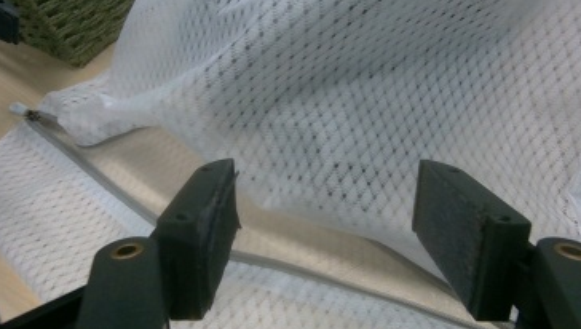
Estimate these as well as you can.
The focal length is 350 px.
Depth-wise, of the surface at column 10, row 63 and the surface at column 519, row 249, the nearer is the surface at column 519, row 249.
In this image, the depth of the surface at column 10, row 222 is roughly 0.219 m.
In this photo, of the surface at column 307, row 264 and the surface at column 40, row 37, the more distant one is the surface at column 40, row 37.
